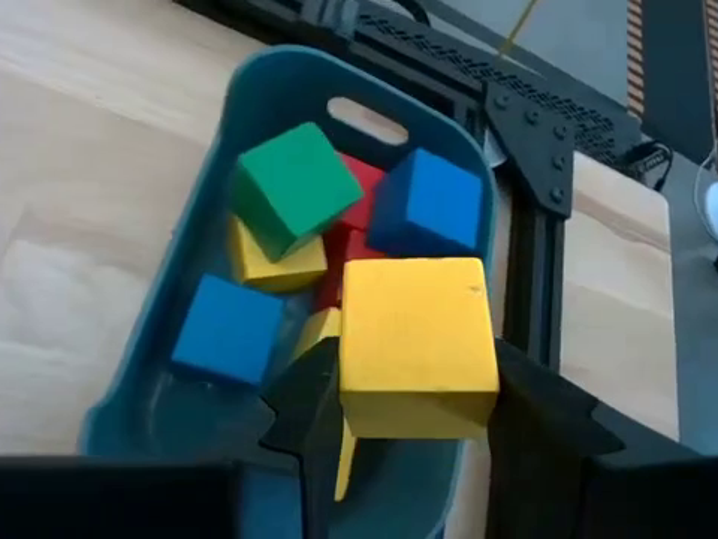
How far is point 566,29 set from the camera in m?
1.782

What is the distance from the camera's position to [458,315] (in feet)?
0.311

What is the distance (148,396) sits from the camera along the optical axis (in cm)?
16.5

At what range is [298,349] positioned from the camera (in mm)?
171

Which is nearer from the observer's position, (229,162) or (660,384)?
(229,162)

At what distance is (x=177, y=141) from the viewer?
0.201 m

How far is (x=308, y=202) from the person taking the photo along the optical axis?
14.7 centimetres

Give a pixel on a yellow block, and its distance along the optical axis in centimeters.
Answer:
(416,349), 9.1 centimeters

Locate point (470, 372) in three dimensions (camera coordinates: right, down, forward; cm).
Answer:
(2.0, 1.9, 8.8)

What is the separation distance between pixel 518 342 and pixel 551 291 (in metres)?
0.033

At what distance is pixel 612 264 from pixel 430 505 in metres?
0.208

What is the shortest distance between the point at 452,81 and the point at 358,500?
0.199 m

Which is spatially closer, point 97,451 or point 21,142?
point 97,451

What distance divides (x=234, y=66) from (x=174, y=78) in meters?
0.028

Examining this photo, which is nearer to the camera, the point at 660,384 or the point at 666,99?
the point at 660,384

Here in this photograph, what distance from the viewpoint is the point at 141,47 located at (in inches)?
8.07

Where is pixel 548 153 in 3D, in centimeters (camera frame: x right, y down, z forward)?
(10.1, -6.2, 25.5)

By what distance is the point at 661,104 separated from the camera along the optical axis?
74.69 inches

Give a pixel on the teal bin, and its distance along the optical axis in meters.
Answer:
[156, 413], 0.165 meters
